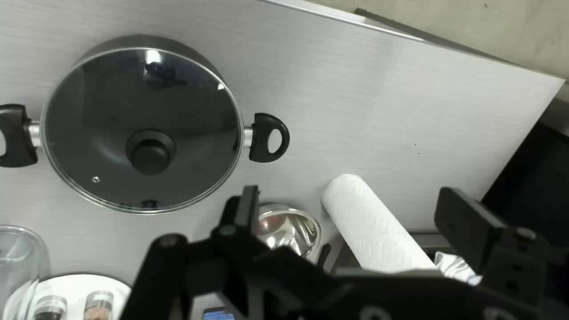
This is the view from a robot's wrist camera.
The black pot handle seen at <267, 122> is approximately 5.5 cm in width.
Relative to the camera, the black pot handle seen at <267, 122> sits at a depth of 47.7 cm.
